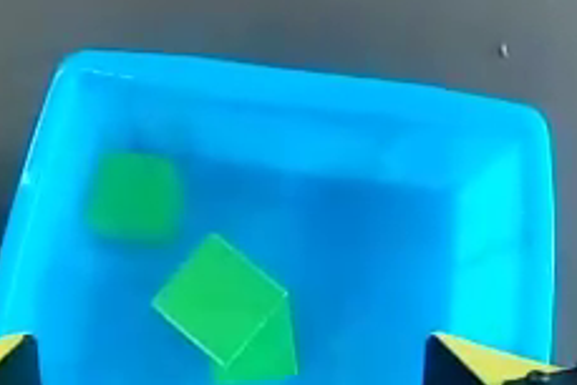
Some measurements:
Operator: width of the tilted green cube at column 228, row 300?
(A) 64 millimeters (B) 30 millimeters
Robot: (B) 30 millimeters
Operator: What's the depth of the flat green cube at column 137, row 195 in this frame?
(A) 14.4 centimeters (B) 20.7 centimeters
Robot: (B) 20.7 centimeters
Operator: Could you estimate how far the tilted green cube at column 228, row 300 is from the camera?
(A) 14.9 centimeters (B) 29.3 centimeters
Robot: (A) 14.9 centimeters
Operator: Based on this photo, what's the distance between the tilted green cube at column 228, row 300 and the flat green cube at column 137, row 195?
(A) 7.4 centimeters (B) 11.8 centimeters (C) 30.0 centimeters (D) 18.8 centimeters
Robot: (A) 7.4 centimeters
